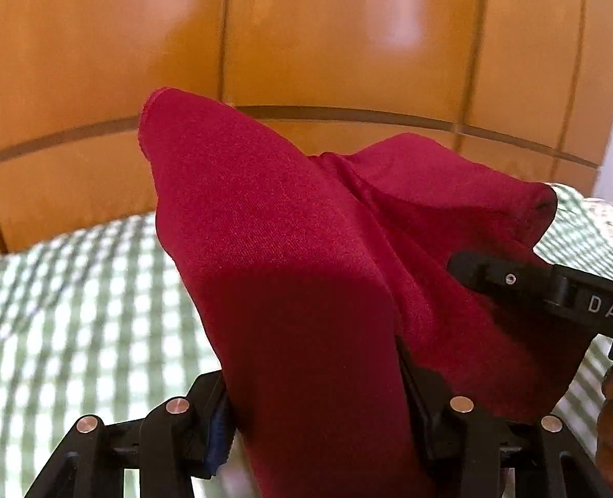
> Tell me if the small dark red garment at (299, 252) is nearer to the camera than 0.04 meters.
no
> Guess how far the spot at (136, 361) is from the lens. Use m.
0.201
> The orange wooden wardrobe at (320, 25) is how far from the camera, in m?
0.303
> I'm trying to tell which is farther from the camera, the spot at (222, 452) or the spot at (166, 18).
spot at (166, 18)
> Depth reading at the spot at (229, 398), in m?
0.085
> The spot at (87, 132) is it farther from camera than the spot at (401, 487)?
yes
> Depth of the spot at (316, 104) from the viewer, in m?
0.364
